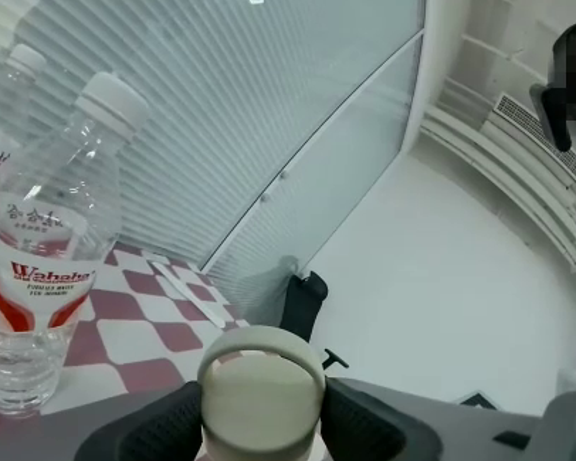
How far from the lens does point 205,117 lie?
17.97 inches

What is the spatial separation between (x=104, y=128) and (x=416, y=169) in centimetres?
235.5

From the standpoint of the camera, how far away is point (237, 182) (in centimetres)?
65.5

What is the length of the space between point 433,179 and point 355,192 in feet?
3.174

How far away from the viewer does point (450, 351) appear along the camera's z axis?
144.6cm

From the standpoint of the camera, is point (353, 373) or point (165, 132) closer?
point (165, 132)

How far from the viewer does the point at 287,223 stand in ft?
3.449

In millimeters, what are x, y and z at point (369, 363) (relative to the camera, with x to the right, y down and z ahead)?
(720, 1086, 1538)

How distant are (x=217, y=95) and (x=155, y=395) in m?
0.552

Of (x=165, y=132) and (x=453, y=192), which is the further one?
(x=453, y=192)

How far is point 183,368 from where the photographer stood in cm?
23.7

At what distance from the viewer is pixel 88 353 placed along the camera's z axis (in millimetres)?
146

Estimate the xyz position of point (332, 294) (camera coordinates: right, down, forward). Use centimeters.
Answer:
(38.6, 52.9, 174.7)

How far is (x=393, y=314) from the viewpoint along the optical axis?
162.2cm

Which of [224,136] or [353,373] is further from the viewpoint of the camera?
[353,373]

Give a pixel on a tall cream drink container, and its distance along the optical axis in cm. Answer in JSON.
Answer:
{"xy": [261, 433], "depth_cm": 7.2}

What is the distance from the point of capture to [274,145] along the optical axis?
2.260 feet

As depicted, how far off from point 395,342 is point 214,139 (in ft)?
6.193
